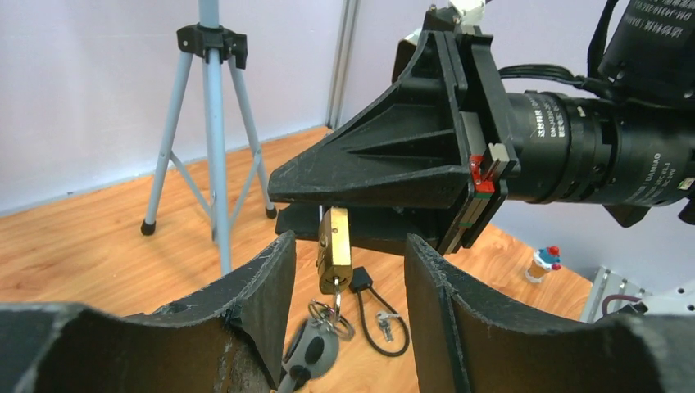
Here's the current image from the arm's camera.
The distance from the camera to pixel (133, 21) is fifty-five centimetres.
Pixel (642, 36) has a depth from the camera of fifteen centimetres.
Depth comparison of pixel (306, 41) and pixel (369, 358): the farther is pixel (306, 41).
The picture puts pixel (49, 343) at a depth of three centimetres.
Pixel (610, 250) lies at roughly sixty-six centimetres from the camera.
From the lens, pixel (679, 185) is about seventeen centimetres away.
